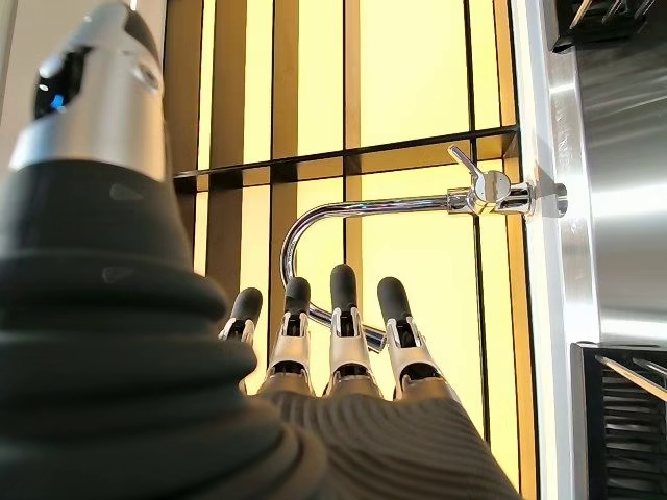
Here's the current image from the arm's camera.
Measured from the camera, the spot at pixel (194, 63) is 80cm away.
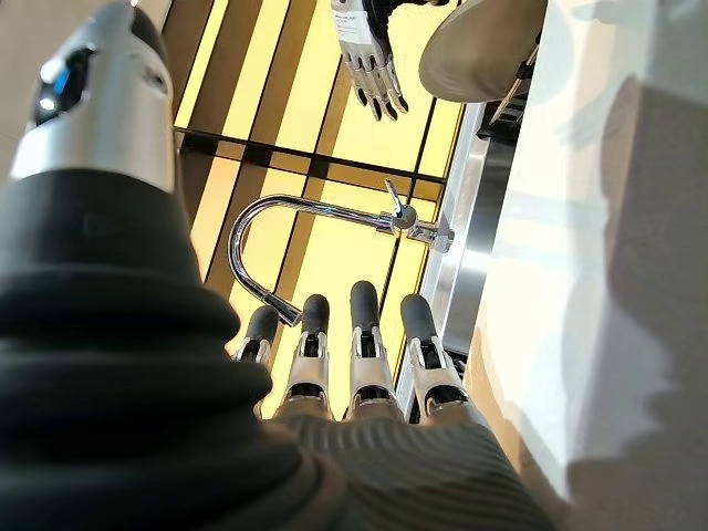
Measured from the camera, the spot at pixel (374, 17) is 37cm away.
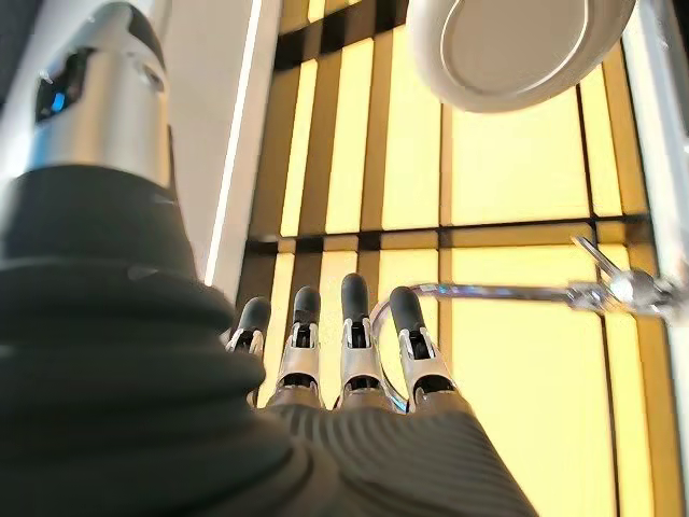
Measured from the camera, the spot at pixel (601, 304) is 44cm away.
